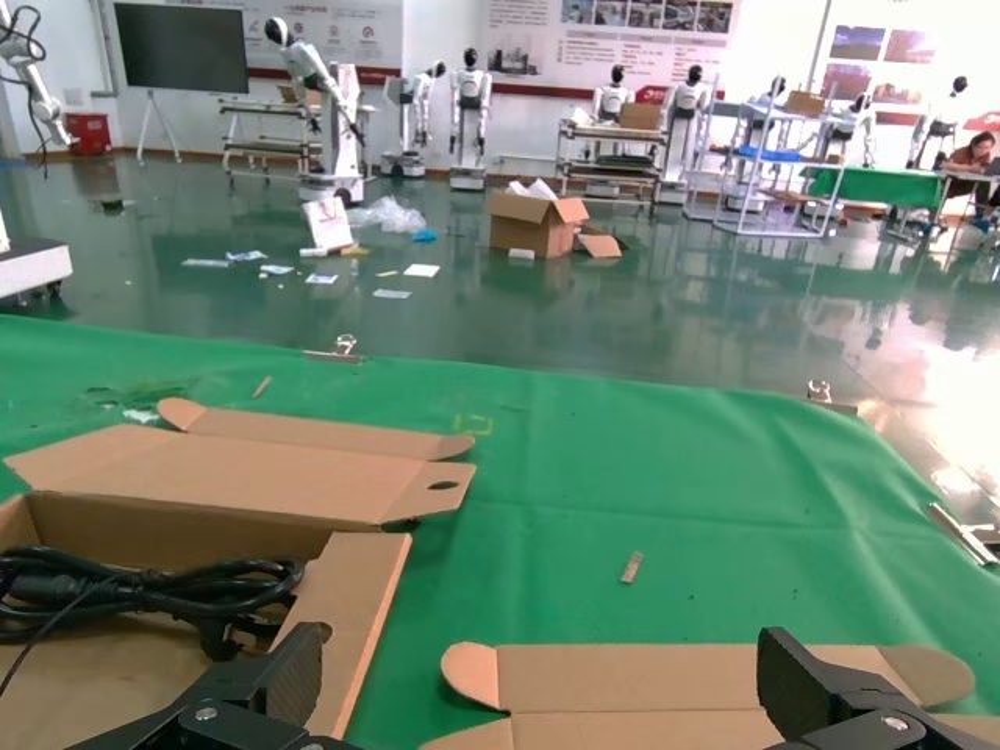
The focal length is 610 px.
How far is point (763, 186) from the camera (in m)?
4.90
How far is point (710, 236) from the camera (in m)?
4.67
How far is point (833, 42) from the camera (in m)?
4.93
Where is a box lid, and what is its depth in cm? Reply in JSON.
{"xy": [224, 422], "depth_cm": 58.0}
